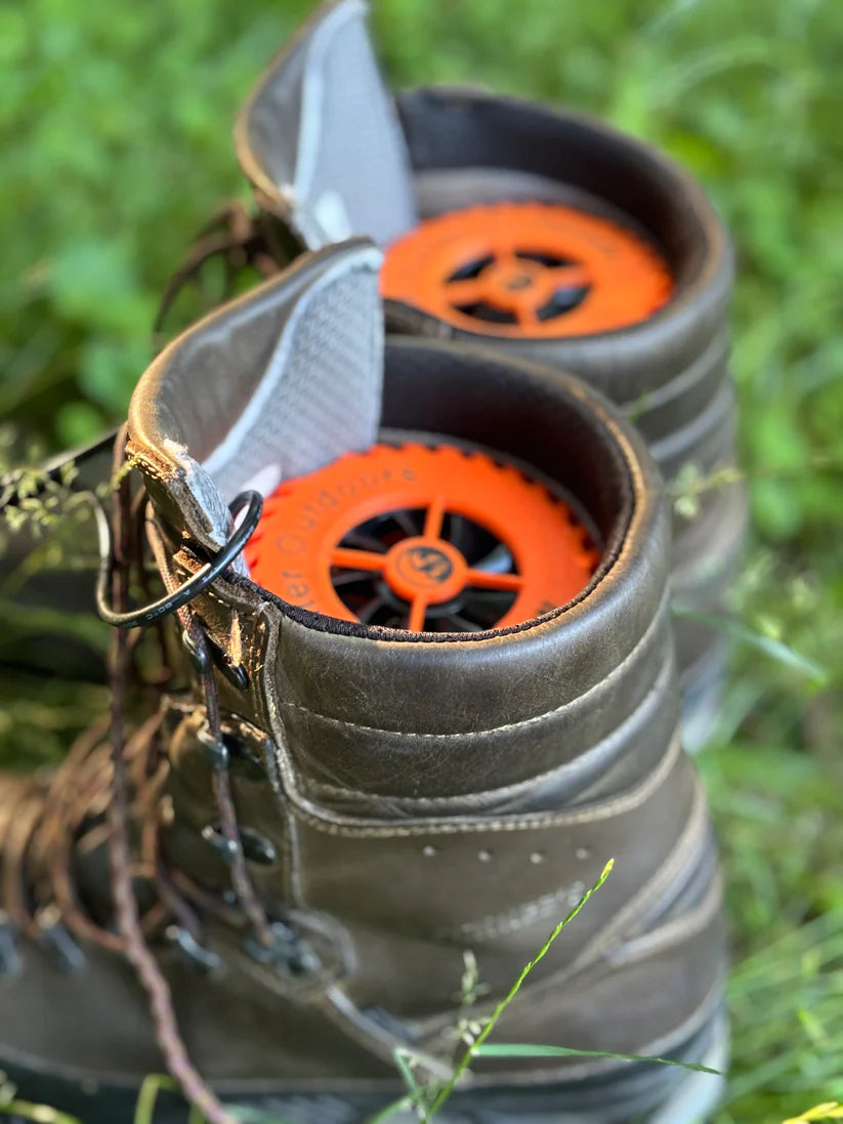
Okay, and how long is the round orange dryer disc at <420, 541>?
8.6 centimeters

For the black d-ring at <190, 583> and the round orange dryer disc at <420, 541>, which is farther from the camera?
the round orange dryer disc

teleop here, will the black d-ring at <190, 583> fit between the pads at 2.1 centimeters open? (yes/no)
no

